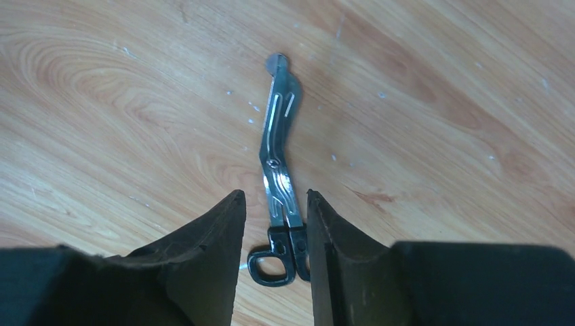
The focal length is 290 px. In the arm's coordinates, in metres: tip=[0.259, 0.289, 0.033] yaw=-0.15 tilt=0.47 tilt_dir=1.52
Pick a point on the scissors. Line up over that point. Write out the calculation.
Scissors: pixel (286, 248)
Going straight down, the gripper lands at: (275, 181)
Offset right in the picture ~ 0.006 m
Offset up in the picture ~ -0.047 m
Picture right, in the arm's axes = (cos(yaw), sin(yaw)) = (cos(-0.15), sin(-0.15)) = (0.989, -0.149)
Picture up, in the arm's axes = (-sin(yaw), cos(yaw)) = (0.149, 0.989)
Move = offset right * picture right + offset up * picture up = 0.006 * (0.989, -0.149) + (-0.047) * (0.149, 0.989) = (-0.001, -0.047) m
New position = tip + move = (0.259, 0.289) + (-0.001, -0.047) = (0.258, 0.242) m
Length of the move = sqrt((-0.001)**2 + (-0.047)**2) = 0.047 m
Lined up already (within 0.02 m)? 0.047 >= 0.02, so no
